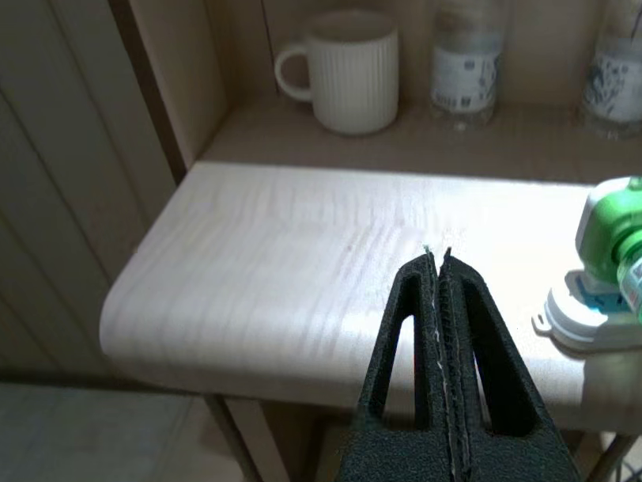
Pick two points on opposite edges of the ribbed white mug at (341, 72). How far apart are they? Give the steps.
Physical size: about 12.5 cm
Edges: (274, 72), (398, 72)
Size in pixels = 398 - 274 = 124 px
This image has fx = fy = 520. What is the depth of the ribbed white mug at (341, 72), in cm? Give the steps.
Distance from the camera = focal length * physical size / size in pixels = 520 * 12.5 / 124 = 52.4 cm
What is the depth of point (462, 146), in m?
0.524
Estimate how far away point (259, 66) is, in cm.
58.0
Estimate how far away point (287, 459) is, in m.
0.947
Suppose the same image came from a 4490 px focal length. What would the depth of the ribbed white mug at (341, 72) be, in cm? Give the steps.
Distance from the camera = focal length * physical size / size in pixels = 4490 * 12.5 / 124 = 452.6 cm
